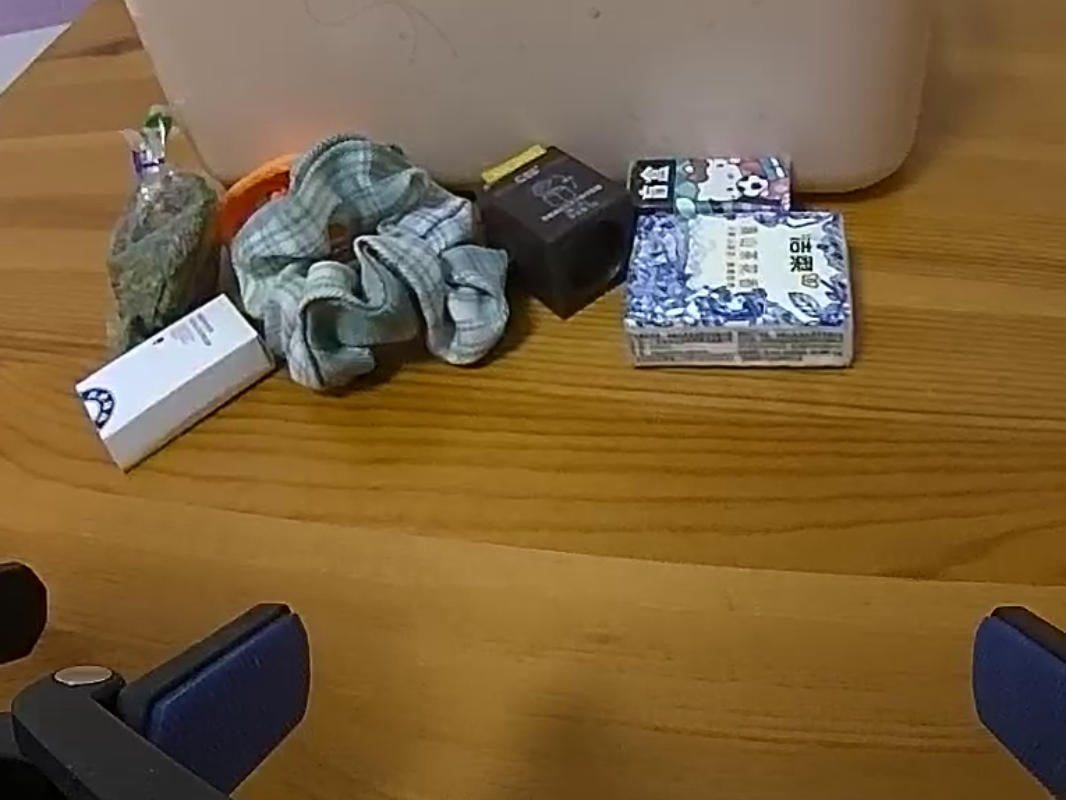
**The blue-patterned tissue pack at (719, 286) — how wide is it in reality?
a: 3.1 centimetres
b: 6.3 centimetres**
b: 6.3 centimetres

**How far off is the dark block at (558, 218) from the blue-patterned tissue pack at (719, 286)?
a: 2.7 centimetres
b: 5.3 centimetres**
b: 5.3 centimetres

